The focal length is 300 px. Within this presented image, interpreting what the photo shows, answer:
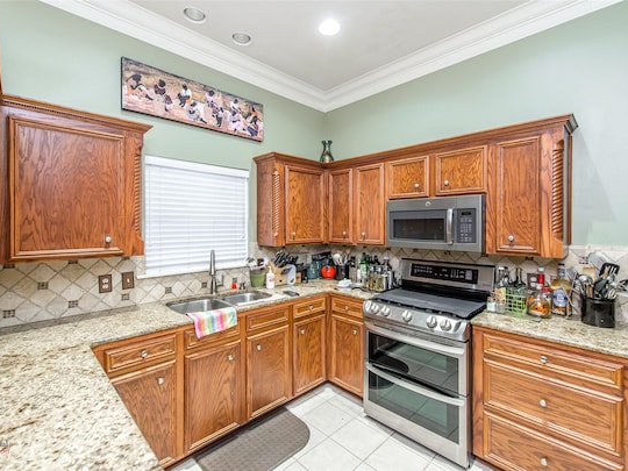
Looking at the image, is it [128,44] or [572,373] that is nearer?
[572,373]

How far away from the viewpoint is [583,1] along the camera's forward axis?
2.15 m

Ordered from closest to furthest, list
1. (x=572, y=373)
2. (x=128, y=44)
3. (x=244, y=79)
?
(x=572, y=373) → (x=128, y=44) → (x=244, y=79)

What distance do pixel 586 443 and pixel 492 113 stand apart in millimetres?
2400

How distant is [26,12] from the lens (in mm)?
1959

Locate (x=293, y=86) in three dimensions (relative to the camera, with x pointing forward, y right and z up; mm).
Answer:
(3502, -237, 1722)

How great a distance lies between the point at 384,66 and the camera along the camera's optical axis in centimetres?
320

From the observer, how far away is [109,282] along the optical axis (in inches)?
89.5

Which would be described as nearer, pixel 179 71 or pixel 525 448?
pixel 525 448

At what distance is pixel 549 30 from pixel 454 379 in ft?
8.86

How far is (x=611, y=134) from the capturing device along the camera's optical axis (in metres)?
2.08

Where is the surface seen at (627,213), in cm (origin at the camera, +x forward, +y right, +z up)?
(202, 209, 15)

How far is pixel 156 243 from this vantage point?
2.56 metres

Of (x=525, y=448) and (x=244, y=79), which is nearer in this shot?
(x=525, y=448)

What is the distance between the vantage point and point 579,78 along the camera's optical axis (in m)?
2.20

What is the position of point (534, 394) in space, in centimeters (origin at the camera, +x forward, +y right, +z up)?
(183, 133, -96)

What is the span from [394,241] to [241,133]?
1858mm

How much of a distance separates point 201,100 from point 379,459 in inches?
128

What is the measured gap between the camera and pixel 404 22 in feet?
8.25

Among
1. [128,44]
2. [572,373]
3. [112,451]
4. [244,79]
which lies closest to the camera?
[112,451]

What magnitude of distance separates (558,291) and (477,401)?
0.96m

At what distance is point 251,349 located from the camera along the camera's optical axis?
7.98 ft

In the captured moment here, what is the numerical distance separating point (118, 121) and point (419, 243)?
7.98ft
